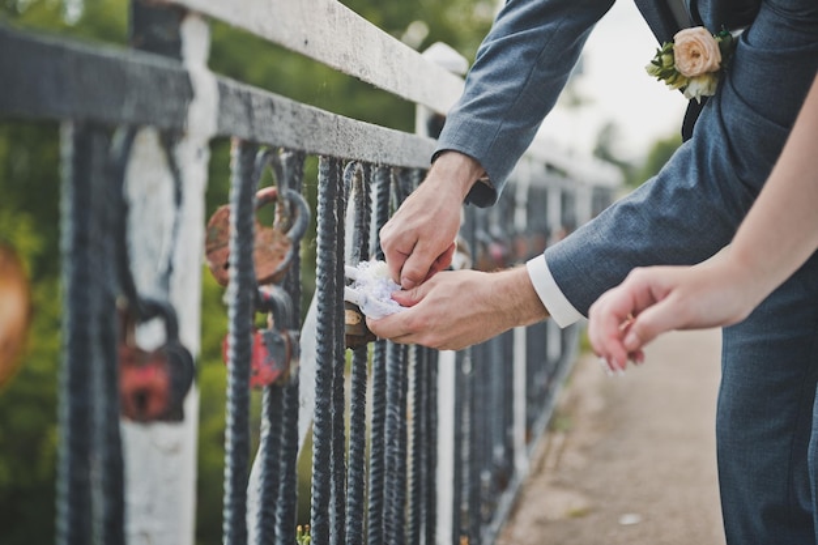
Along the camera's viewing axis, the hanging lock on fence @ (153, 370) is 1.14 m out.
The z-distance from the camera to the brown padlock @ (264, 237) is 1.31 m.
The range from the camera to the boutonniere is 1.57 m.
